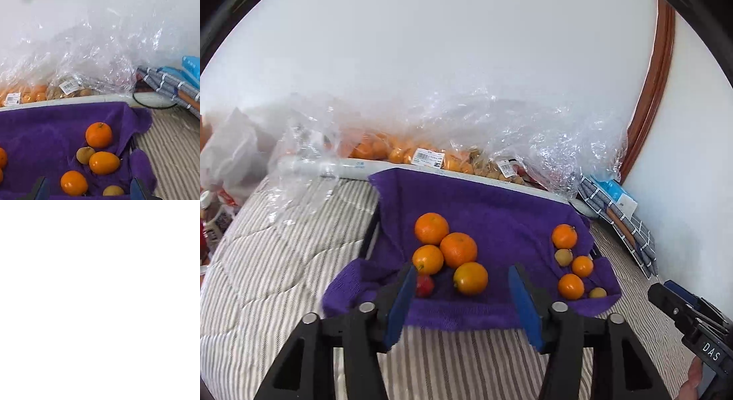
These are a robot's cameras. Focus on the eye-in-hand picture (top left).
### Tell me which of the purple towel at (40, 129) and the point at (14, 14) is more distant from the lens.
the point at (14, 14)

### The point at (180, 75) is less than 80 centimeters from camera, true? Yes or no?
yes

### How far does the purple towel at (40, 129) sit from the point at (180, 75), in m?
0.368 meters

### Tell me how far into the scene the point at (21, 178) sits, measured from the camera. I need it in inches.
9.2 inches

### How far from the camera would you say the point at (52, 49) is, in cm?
45.9 centimeters

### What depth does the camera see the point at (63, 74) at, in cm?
43.3 centimeters

